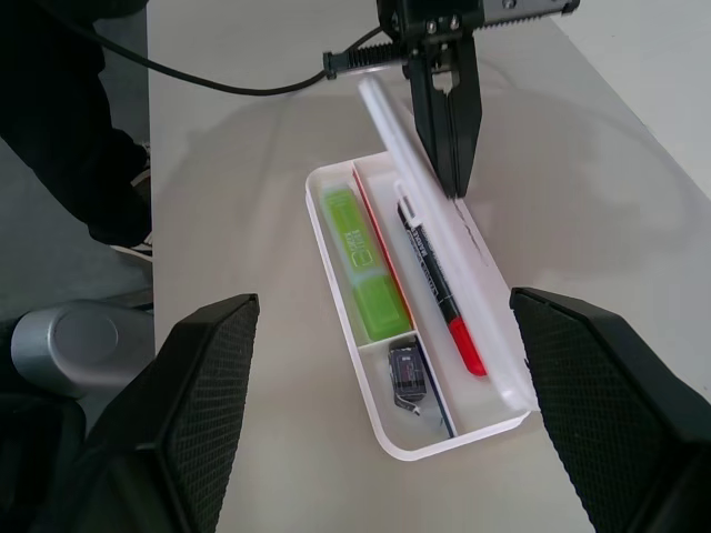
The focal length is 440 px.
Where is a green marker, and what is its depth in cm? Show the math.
Position in the image: (376, 294)
Edges: (345, 268), (380, 255)
Size in pixels = √((380 - 345)² + (268 - 255)²) = 37 px
Real size ≈ 2.3 cm
Distance = focal length × real size / size in pixels = 440 × 2.3 / 37 = 27.4 cm
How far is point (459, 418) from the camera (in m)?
0.237
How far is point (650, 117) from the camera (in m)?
0.360
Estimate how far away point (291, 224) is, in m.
0.312
